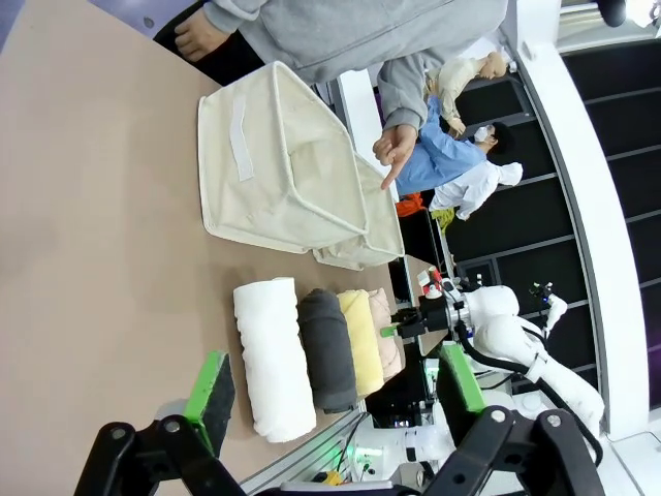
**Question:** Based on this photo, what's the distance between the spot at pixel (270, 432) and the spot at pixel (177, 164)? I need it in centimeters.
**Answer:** From the spot at pixel (270, 432) to the spot at pixel (177, 164) it is 36 centimetres.

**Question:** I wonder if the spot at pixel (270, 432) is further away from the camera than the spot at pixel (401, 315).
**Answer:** No.

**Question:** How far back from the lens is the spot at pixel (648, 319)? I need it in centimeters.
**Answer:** The range from the camera to the spot at pixel (648, 319) is 309 centimetres.

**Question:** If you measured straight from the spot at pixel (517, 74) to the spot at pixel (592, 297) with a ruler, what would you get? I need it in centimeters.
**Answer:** The real-world distance between the spot at pixel (517, 74) and the spot at pixel (592, 297) is approximately 290 centimetres.

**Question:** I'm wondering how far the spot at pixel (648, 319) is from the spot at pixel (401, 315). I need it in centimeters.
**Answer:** The distance separating the spot at pixel (401, 315) and the spot at pixel (648, 319) is roughly 408 centimetres.

